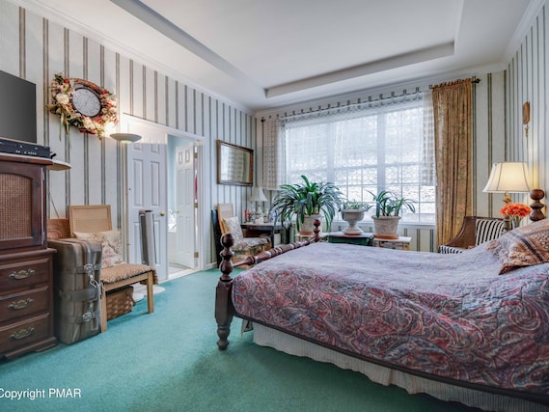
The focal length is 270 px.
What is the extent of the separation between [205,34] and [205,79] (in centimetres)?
87

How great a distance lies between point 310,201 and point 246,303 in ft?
8.33

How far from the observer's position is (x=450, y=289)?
1339mm

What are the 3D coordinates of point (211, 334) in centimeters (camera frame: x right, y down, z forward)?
(-50, 102, 215)

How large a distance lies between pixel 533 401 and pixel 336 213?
3644mm

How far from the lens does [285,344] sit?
1.80m

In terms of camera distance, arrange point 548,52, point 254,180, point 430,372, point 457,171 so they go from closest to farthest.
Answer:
1. point 430,372
2. point 548,52
3. point 457,171
4. point 254,180

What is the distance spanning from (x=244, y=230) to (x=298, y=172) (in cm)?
146

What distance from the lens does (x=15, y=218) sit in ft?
5.92

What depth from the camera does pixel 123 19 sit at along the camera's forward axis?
2542mm

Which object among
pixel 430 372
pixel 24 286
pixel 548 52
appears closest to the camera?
pixel 430 372

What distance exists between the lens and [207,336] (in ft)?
6.95

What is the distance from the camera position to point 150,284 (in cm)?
260

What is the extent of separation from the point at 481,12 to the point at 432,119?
4.95 feet

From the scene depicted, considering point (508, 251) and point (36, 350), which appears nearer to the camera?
point (508, 251)

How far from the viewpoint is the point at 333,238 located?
3.93 m

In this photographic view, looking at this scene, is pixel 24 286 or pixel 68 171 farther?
pixel 68 171

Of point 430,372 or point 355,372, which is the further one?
point 355,372

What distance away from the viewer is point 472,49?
325cm

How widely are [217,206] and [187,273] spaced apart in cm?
114

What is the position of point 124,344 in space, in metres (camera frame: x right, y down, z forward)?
(-1.11, 1.03, 1.99)

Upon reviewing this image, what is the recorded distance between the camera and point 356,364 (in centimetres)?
157

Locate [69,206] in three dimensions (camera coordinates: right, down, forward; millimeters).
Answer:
(-1943, 9, 2528)
